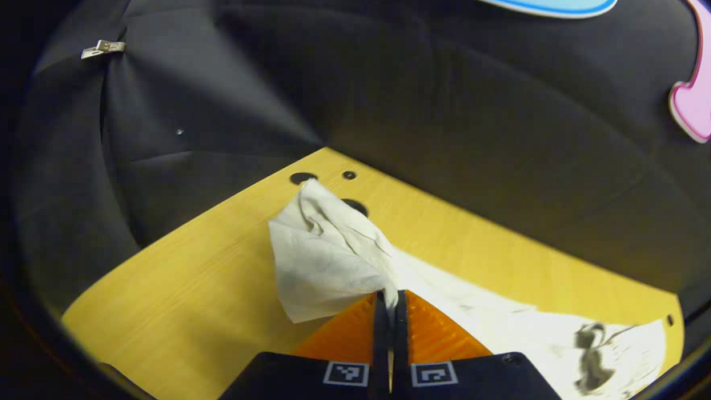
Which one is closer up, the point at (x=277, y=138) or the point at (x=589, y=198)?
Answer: The point at (x=589, y=198).
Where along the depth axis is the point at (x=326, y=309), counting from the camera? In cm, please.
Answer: Approximately 15.5 cm.
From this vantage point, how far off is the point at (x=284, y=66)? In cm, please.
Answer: Approximately 35.3 cm.
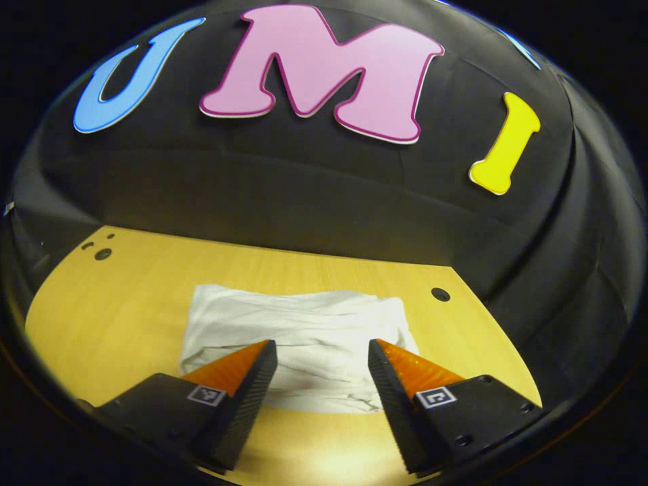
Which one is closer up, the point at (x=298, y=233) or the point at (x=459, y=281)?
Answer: The point at (x=298, y=233).
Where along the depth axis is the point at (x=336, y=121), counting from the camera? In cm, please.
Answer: Approximately 27.5 cm.
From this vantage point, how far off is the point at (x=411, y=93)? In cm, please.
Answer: Approximately 23.5 cm.
